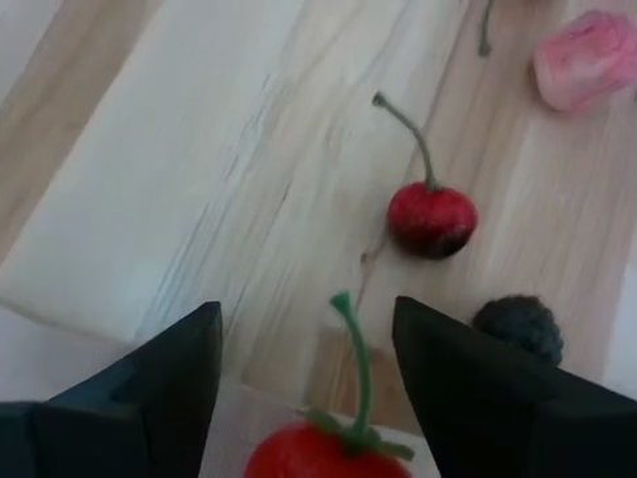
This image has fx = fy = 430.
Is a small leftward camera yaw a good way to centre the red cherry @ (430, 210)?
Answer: no
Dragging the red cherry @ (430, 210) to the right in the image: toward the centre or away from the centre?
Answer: away from the centre
